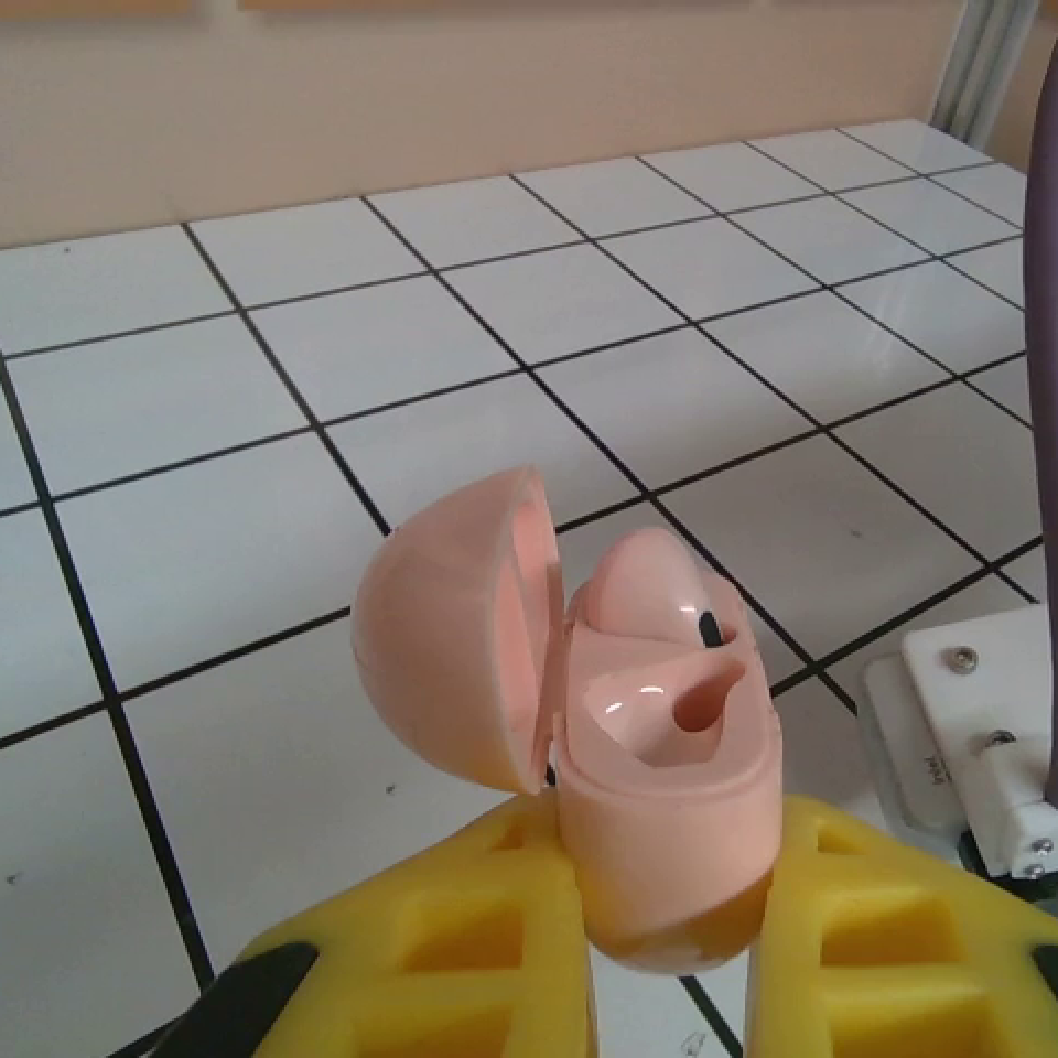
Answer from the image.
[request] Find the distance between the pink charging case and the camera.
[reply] ~2.8 inches.
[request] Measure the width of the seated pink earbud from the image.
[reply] ~0.5 inches.
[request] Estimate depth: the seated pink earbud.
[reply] ~3.6 inches.
